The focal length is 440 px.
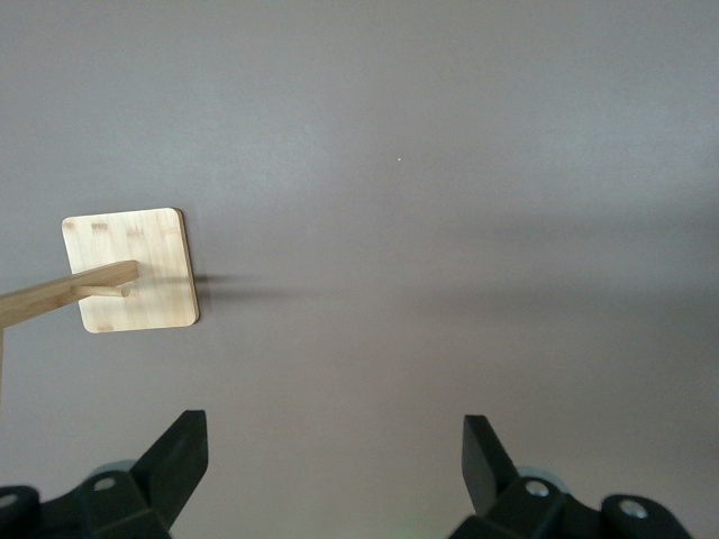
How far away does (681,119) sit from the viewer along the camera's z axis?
1.715 ft

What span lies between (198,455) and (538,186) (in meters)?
0.513

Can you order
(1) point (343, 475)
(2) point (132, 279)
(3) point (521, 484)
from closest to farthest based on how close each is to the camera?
(3) point (521, 484) < (2) point (132, 279) < (1) point (343, 475)

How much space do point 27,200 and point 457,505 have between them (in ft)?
2.402

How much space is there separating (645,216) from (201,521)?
2.497 ft

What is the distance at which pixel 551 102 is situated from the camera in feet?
1.720

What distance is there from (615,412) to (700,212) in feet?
0.935

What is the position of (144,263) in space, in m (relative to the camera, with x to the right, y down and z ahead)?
(-0.288, -0.015, 0.571)

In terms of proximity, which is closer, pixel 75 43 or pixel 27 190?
pixel 75 43

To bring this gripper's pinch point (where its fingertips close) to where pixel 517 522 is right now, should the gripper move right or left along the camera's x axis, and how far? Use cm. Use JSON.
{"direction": "right", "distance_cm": 4.3}

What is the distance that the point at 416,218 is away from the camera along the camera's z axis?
55.7 cm

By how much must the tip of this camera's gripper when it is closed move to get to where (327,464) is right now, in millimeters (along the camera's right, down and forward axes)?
(-41, 214, 466)

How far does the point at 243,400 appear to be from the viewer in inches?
24.23

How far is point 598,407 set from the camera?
59.8cm

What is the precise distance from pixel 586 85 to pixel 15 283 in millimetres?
790

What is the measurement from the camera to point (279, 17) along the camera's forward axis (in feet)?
1.698

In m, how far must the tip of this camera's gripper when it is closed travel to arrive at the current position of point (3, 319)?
0.359

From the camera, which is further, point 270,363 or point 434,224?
point 270,363

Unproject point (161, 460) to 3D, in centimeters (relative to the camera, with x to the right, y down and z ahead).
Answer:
(-5.4, 5.0, 11.6)

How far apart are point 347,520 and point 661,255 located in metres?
0.572

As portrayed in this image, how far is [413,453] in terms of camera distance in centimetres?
62.1

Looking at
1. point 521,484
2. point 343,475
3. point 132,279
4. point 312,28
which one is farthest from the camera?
point 343,475

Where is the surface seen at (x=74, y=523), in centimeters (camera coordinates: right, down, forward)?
(-6.5, 5.6, 9.7)

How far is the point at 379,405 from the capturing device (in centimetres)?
60.9

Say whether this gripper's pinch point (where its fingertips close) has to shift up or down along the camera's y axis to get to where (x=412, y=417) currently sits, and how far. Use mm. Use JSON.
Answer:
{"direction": "down", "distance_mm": 138}

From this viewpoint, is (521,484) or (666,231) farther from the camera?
(666,231)

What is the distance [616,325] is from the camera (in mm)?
574
